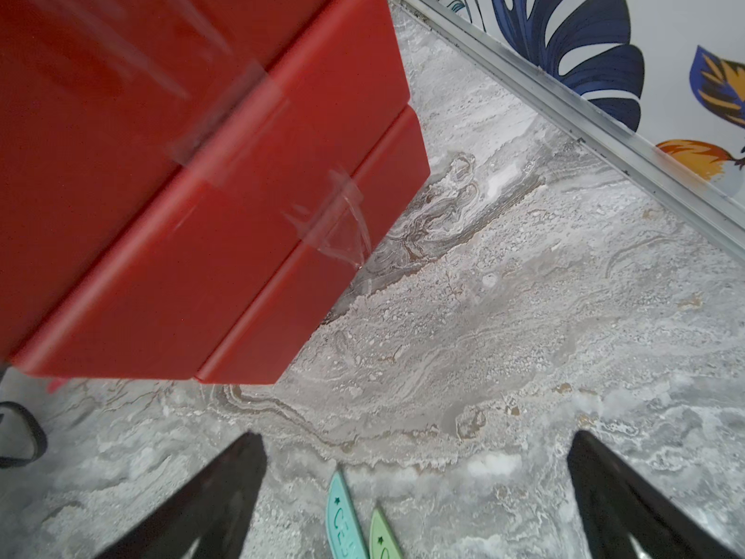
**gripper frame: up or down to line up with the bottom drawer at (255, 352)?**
You'd move down.

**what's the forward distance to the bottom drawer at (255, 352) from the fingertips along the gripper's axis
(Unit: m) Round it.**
Still 0.09 metres.

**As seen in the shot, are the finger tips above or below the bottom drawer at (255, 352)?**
In the shot, the finger tips are below the bottom drawer at (255, 352).

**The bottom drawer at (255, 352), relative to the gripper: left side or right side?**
Easy: left.

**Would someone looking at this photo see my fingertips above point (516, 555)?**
Yes.

